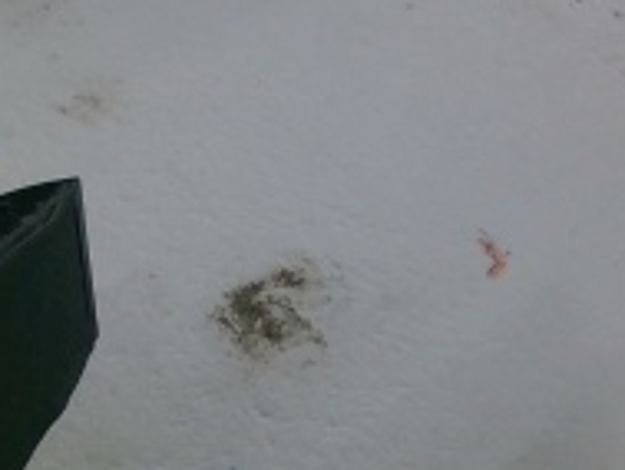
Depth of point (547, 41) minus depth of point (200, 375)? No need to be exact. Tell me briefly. The front-to-back separation from point (200, 375) back to point (547, 41) is 8 centimetres.
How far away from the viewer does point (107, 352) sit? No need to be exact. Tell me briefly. Measured from the camera, point (107, 352) is 15 centimetres away.
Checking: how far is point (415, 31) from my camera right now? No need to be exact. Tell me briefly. The estimated depth of point (415, 31) from the camera is 22 centimetres.
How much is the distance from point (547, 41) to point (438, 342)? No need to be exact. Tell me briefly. A string stretched from point (547, 41) to point (438, 342) would measure 12 centimetres.
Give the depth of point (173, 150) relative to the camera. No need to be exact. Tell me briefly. Measured from the camera, point (173, 150) is 18 centimetres away.
